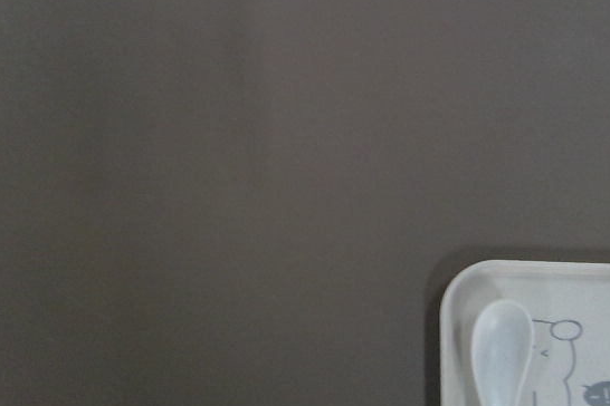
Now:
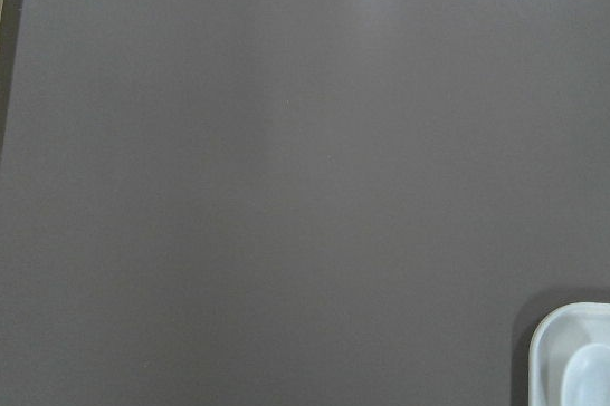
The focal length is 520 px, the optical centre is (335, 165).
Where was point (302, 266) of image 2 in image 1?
[208, 232]
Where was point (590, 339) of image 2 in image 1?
[501, 297]
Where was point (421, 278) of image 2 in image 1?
[332, 241]
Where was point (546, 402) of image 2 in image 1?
[458, 361]
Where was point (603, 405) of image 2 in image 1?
[514, 362]
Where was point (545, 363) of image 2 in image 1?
[458, 322]
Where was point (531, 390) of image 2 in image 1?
[442, 351]
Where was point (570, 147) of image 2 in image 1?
[482, 105]
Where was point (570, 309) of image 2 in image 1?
[480, 267]
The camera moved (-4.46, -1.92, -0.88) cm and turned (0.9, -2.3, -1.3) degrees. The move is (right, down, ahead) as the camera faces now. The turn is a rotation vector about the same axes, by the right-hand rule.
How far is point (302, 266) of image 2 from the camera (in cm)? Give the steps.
Match in image 1: (208, 232)
Lens distortion: small
With the camera's turn undone = (208, 232) rotated by (-0.9, 2.3, 1.3) degrees = (228, 237)
Parallax in x = 228 - 302 = -74 px
Pixels from centre = 228 - 335 = -107 px
Depth = (focal length * move right - pixels from centre * move ahead) / parallax = (520 * (-4.46) - (-107) * (-0.88)) / (-74) = (-2319.2 - 94.16) / (-74) = -2413.36 / (-74) = 32.6 cm
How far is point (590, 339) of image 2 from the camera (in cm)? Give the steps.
Match in image 1: (501, 297)
Lens distortion: small
With the camera's turn undone = (501, 297) rotated by (-0.9, 2.3, 1.3) degrees = (522, 312)
Parallax in x = 522 - 590 = -68 px
Pixels from centre = 522 - 335 = 187 px
Depth = (focal length * move right - pixels from centre * move ahead) / parallax = (520 * (-4.46) - 187 * (-0.88)) / (-68) = (-2319.2 - (-164.56)) / (-68) = -2154.64 / (-68) = 31.7 cm
